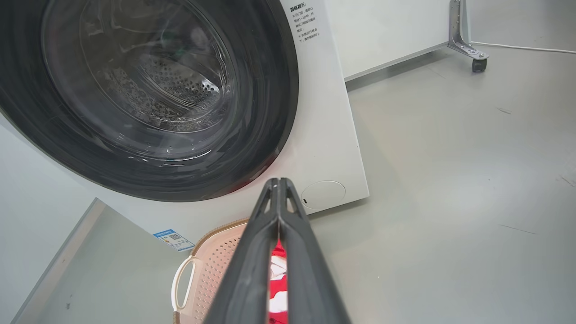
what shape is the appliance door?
round
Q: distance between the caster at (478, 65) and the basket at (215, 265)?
roughly 1.142 m
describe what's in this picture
A gripper points down at a pink basket holding something red and white, next to a white front-loading washing machine on a grey floor.
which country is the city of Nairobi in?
Kenya
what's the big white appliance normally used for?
It's used for washing clothes.
